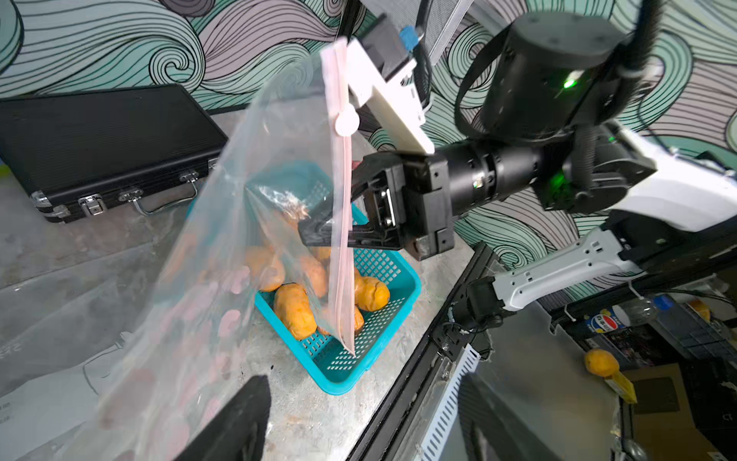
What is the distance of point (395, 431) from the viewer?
0.450 m

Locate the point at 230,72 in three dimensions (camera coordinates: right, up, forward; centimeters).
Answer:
(-33.2, 38.0, 64.1)

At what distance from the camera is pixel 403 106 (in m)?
0.168

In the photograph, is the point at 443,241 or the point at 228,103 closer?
the point at 443,241

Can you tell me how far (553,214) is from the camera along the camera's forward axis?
68.2 centimetres

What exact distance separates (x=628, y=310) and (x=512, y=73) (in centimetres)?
81.5

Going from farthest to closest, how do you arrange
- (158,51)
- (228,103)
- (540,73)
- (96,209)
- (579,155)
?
1. (228,103)
2. (158,51)
3. (96,209)
4. (579,155)
5. (540,73)

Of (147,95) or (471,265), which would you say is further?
(471,265)

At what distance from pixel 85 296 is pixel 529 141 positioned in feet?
1.859

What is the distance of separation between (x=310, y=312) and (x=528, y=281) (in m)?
0.382

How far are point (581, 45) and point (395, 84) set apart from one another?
0.101 meters

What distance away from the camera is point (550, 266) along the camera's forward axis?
43.1cm

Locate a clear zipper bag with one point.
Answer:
(247,240)

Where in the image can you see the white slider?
(347, 121)

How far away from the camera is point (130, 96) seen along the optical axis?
1.615 feet

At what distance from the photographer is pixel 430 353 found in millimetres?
548

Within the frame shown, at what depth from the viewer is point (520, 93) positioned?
0.159 metres

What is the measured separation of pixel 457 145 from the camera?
0.674 ft

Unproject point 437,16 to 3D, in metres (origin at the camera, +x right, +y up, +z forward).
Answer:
(0.165, 0.459, 0.576)
